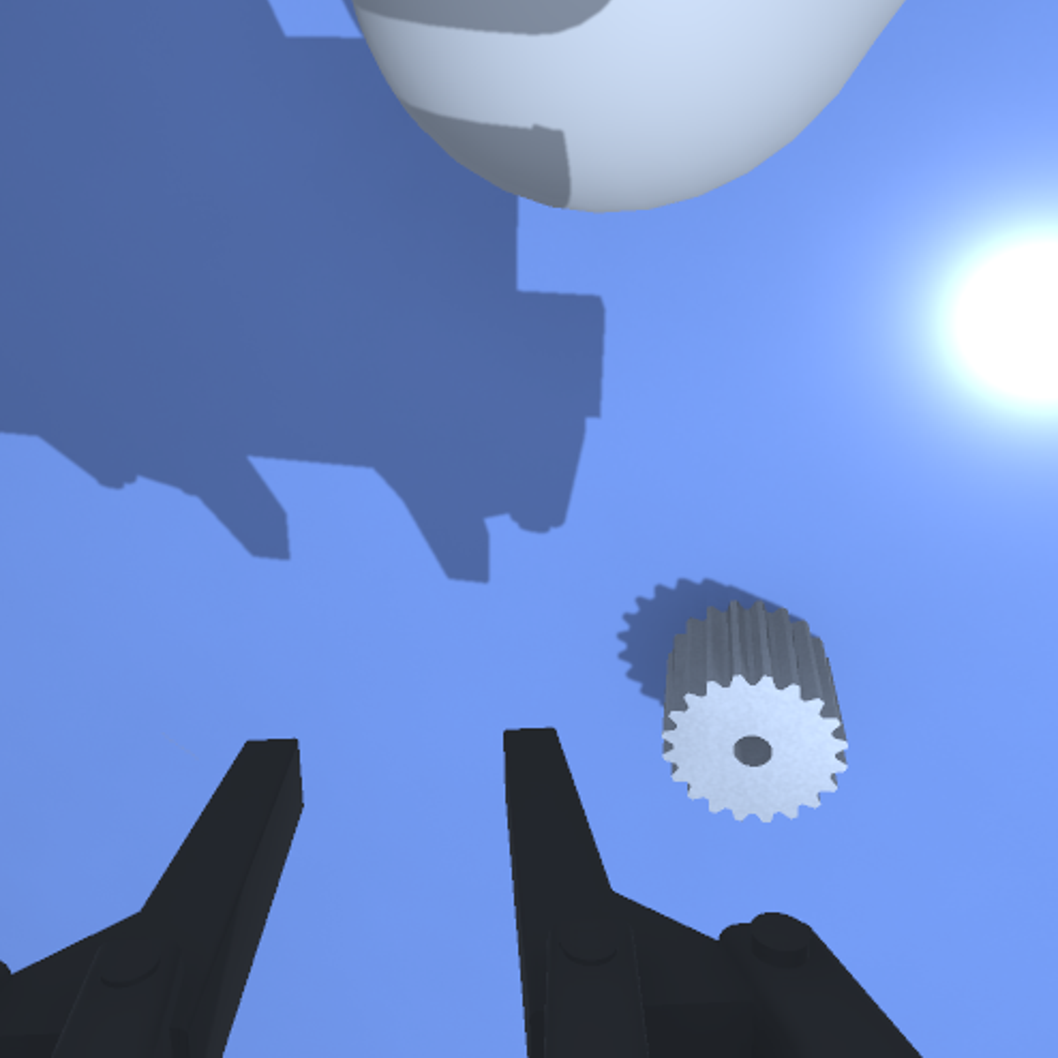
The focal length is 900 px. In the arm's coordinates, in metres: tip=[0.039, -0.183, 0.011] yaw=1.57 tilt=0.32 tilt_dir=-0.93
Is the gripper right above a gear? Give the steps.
Gear: at (757, 694)
Where the gripper would land: (486, 591)
Gap right in the image ≈ 0.044 m
Gap up in the image ≈ -0.001 m
Image right, in the arm's axes = (cos(yaw), sin(yaw)) = (cos(1.57), sin(1.57)) = (0.001, 1.000)
Image up, in the arm's axes = (-sin(yaw), cos(yaw)) = (-1.000, 0.001)
Move = gap right × image right + gap up × image up = 0.044 × (0.001, 1.000) + (-0.001) × (-1.000, 0.001) = (0.001, 0.044) m
New position = tip + move = (0.039, -0.183) + (0.001, 0.044) = (0.040, -0.139) m
Distance to move = √(0.001² + 0.044²) = 0.044 m
Lined up (within 0.02 m)? 0.044 ≥ 0.02, so no
